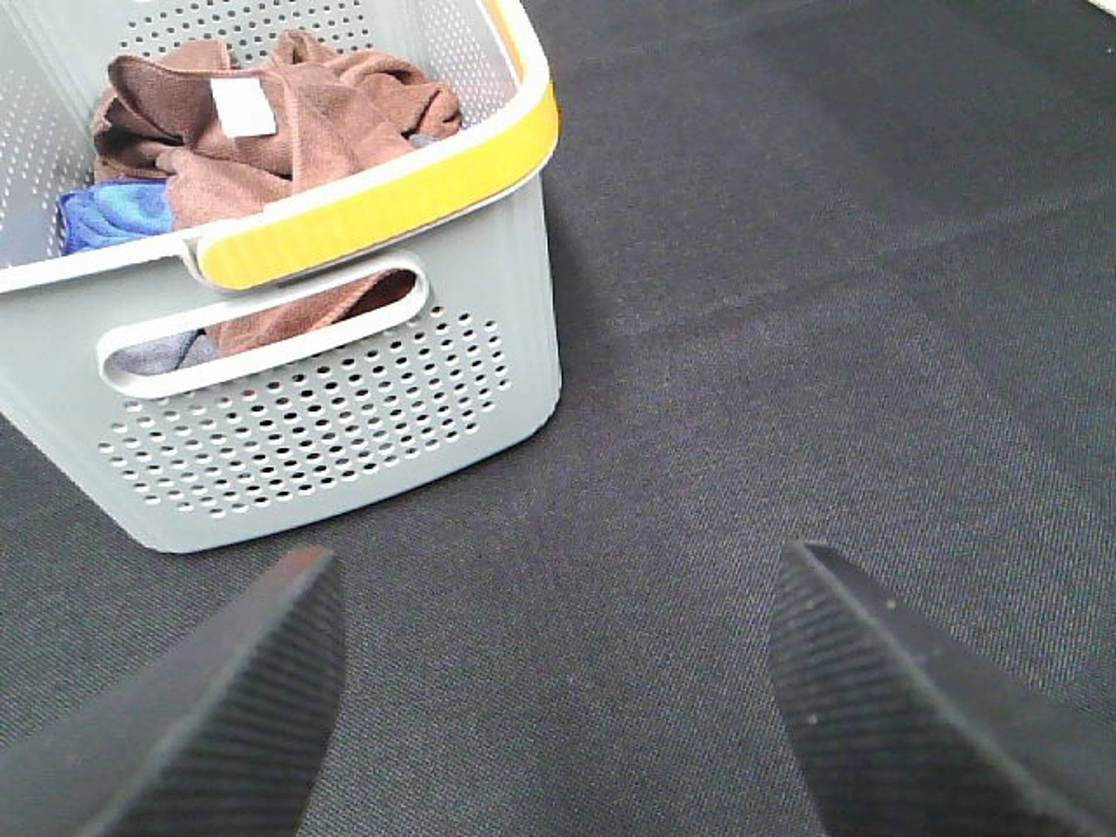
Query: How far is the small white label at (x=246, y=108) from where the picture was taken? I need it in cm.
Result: roughly 46.8 centimeters
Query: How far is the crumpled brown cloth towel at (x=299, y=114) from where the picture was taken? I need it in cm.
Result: roughly 46.4 centimeters
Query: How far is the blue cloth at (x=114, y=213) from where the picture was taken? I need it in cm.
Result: roughly 48.1 centimeters
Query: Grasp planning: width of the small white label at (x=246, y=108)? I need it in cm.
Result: roughly 2.7 centimeters
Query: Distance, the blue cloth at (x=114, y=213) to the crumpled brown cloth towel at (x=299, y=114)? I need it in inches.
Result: roughly 4.7 inches
